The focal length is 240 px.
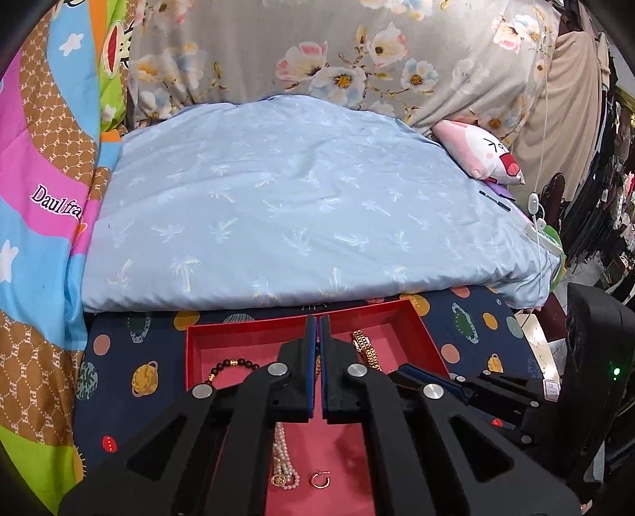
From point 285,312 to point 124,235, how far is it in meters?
0.251

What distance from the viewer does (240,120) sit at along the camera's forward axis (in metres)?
0.654

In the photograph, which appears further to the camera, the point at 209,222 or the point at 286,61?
the point at 286,61

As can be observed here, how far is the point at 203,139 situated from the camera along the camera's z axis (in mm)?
529

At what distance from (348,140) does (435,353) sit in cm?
63.8

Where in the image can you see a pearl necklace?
[282, 457]

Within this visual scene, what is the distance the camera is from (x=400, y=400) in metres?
0.061

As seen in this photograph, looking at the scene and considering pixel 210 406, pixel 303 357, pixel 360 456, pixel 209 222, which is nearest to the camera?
pixel 210 406

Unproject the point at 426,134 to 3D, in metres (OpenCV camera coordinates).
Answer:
(0.488, -0.553, 0.920)

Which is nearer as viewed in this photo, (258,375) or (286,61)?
(258,375)

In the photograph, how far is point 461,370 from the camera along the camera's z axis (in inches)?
9.95

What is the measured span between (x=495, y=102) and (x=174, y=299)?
4.272ft

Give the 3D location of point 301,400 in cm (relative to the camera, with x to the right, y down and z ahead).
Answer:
(-0.5, 4.5, 6.8)

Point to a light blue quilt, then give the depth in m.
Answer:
(297, 206), 0.375 m

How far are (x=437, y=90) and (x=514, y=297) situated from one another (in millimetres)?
879

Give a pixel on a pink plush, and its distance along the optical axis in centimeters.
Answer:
(482,153), 72.1 centimeters

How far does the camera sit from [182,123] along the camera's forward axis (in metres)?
0.583

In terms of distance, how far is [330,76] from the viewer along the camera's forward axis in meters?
0.733

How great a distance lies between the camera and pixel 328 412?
6.4cm

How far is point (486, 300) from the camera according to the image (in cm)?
35.6
